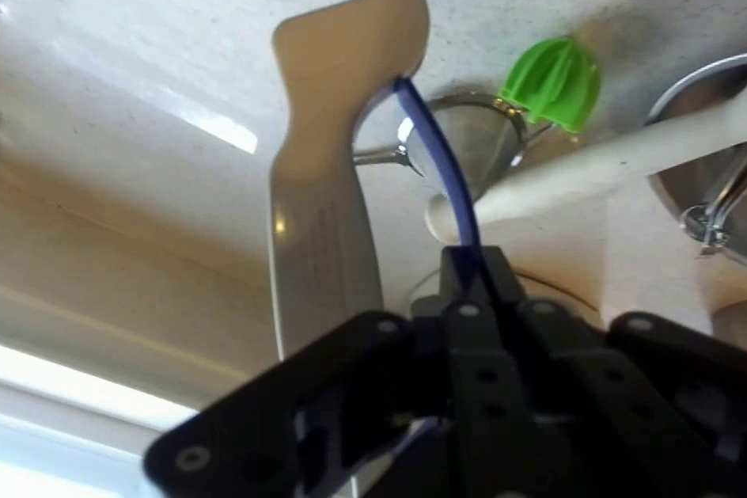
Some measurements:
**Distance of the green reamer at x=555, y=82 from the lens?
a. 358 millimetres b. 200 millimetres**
a

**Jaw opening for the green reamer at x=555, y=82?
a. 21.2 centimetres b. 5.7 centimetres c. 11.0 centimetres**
b

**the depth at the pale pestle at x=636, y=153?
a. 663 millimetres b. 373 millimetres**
b

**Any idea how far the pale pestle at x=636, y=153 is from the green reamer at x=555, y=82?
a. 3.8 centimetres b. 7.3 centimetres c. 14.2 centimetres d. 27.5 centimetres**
b

